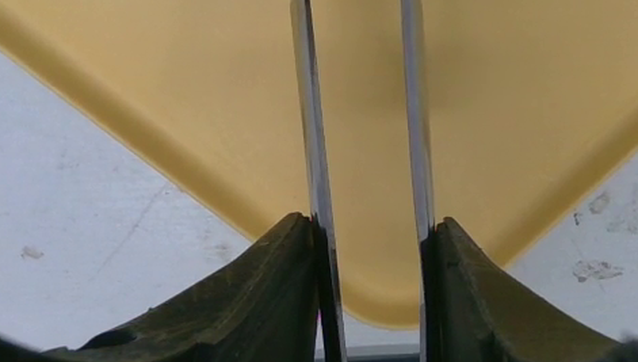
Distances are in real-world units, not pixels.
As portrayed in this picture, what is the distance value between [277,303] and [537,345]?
0.138 feet

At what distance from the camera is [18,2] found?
218 mm

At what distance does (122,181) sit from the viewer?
0.244 meters

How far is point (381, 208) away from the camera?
0.777ft

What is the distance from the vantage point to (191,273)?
0.258m

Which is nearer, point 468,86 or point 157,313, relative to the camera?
point 157,313

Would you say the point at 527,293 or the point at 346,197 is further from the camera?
the point at 346,197

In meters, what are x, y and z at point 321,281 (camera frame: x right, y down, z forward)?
(0.001, 0.023, 0.134)

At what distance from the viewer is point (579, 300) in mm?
249

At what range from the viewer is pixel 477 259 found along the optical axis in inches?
4.15

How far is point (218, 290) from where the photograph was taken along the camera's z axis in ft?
0.318

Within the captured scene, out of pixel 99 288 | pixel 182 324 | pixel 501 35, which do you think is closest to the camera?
pixel 182 324

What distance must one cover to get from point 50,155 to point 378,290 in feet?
0.465

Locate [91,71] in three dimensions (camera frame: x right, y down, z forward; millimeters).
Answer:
(-82, -41, 226)

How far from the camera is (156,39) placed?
0.719 ft

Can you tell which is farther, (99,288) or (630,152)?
(99,288)

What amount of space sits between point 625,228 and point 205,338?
0.215 m

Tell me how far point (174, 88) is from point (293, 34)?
0.163 ft

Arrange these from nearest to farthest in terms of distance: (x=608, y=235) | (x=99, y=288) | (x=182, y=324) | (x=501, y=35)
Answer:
1. (x=182, y=324)
2. (x=501, y=35)
3. (x=608, y=235)
4. (x=99, y=288)

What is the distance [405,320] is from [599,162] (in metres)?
0.104

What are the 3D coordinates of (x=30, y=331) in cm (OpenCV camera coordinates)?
(-12.5, 6.5, 27.6)

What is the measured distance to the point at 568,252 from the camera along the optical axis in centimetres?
24.0

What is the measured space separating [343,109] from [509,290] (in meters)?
0.141
